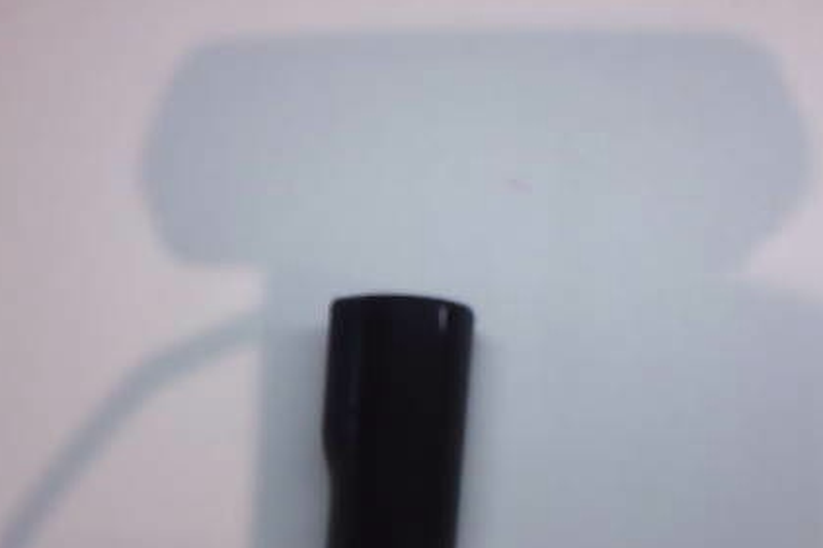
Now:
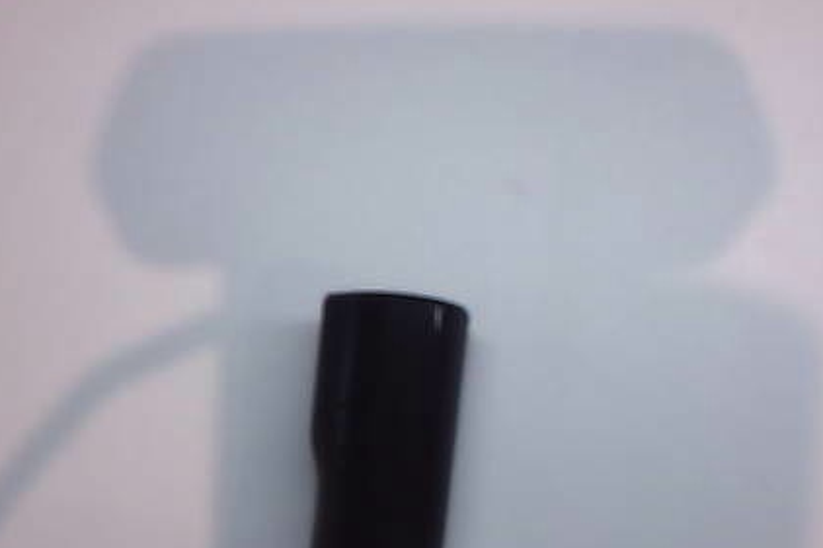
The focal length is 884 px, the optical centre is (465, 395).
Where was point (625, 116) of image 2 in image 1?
[628, 111]
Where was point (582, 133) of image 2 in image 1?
[585, 130]
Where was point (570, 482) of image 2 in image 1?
[585, 478]
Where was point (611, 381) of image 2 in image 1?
[623, 375]
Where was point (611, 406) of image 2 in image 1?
[623, 401]
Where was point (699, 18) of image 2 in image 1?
[699, 11]
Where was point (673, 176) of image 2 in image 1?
[679, 169]
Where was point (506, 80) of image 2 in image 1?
[508, 82]
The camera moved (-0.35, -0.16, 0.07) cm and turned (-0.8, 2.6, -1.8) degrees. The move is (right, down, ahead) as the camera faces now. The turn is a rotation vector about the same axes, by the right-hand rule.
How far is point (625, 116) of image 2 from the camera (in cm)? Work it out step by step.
In image 1: (628, 111)
Lens distortion: small
Corrected for the turn = (628, 111) rotated by (0.8, -2.6, 1.8) degrees = (596, 104)
Disparity in x = 596 - 625 = -29 px
Pixels from centre = 596 - 465 = 131 px
Depth = (focal length * move right - pixels from centre * move ahead) / disparity = (884 * (-0.35) - 131 * 0.07) / (-29) = (-309.4 - 9.17) / (-29) = -318.57 / (-29) = 11.0 cm
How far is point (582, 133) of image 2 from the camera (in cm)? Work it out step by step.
In image 1: (585, 130)
Lens distortion: small
Corrected for the turn = (585, 130) rotated by (0.8, -2.6, 1.8) degrees = (553, 121)
Disparity in x = 553 - 582 = -29 px
Pixels from centre = 553 - 465 = 88 px
Depth = (focal length * move right - pixels from centre * move ahead) / disparity = (884 * (-0.35) - 88 * 0.07) / (-29) = (-309.4 - 6.16) / (-29) = -315.56 / (-29) = 10.9 cm
